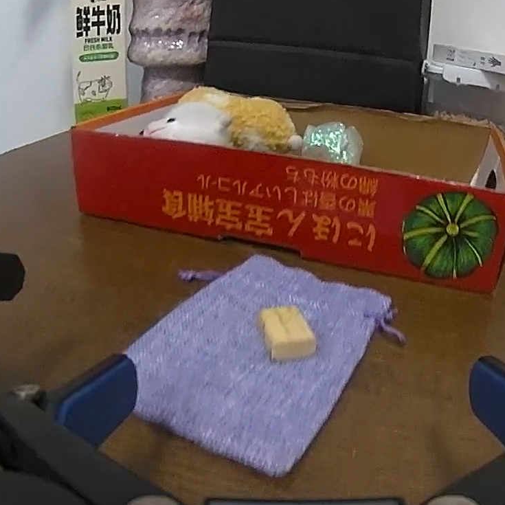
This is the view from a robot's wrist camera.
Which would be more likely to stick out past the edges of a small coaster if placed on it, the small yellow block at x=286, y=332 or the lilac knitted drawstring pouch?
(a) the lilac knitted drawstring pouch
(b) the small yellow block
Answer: (a)
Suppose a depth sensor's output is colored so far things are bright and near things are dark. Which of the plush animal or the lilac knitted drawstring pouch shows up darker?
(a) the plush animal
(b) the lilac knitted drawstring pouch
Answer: (b)
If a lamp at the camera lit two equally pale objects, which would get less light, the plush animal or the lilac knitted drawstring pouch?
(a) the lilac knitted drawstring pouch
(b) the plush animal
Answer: (b)
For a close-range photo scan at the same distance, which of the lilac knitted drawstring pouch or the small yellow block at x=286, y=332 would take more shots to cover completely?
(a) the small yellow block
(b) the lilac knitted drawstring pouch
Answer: (b)
